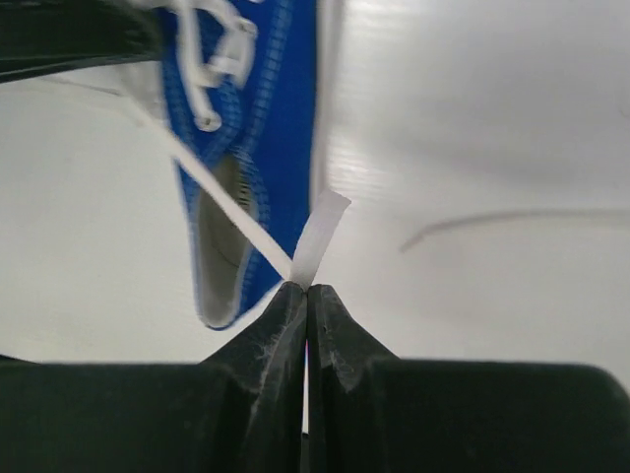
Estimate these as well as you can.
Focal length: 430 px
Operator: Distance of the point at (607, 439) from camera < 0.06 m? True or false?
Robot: true
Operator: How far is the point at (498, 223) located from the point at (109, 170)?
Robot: 0.241 m
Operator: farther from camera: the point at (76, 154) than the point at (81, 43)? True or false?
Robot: true
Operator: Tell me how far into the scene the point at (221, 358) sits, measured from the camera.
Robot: 0.081 m
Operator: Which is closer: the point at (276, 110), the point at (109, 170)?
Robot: the point at (276, 110)
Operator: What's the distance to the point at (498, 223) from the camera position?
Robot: 0.237 m
